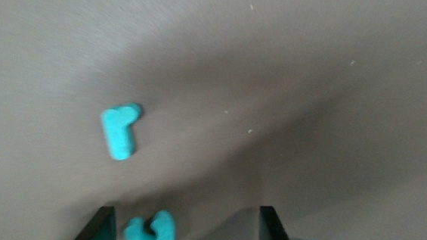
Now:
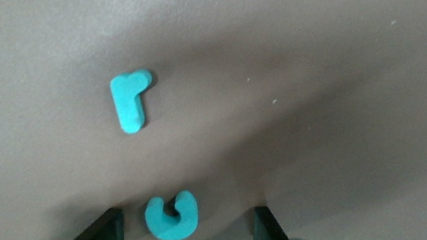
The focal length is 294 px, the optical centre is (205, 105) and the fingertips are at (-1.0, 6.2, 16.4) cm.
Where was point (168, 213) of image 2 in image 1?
[147, 231]
